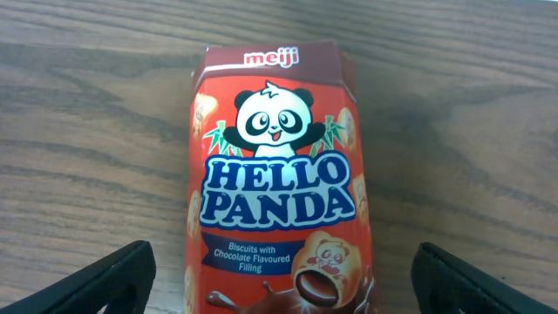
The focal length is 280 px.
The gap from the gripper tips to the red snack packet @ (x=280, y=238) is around 0.008 m.
